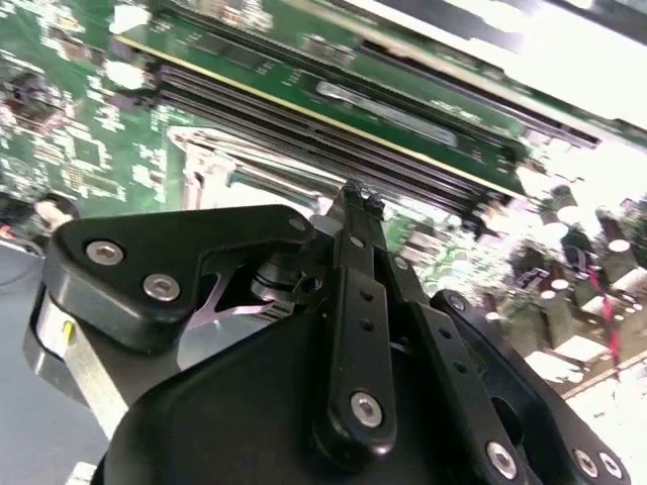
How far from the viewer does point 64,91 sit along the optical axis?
170 millimetres

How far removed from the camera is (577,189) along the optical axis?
15.6 cm

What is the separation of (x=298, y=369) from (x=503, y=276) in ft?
0.496

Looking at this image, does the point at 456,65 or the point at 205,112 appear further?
the point at 205,112

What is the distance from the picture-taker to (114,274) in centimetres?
6.9

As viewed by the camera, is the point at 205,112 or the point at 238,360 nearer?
the point at 238,360

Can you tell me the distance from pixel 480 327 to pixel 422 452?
0.051m

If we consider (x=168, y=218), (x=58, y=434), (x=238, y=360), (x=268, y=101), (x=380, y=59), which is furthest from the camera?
(x=58, y=434)

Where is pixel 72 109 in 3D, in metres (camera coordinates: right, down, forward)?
(-0.110, -0.058, 0.175)

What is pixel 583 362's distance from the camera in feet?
0.593

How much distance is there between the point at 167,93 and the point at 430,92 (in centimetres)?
9.9

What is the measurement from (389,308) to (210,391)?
0.190 feet

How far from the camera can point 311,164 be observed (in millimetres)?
168

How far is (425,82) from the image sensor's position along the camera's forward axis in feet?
0.454

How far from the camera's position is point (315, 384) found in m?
0.069

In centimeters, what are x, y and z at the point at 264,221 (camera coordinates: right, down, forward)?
(-1.5, -0.5, 10.7)

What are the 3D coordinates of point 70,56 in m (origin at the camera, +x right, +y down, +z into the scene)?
(-0.100, -0.073, 0.157)

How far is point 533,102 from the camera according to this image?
0.128 m

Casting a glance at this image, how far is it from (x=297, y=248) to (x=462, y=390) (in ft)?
0.181

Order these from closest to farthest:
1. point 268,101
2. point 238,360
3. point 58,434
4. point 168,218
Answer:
point 238,360 < point 168,218 < point 268,101 < point 58,434

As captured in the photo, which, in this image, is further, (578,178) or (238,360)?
(578,178)

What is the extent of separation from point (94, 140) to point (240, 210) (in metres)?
0.121

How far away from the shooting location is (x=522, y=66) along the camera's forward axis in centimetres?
6.6
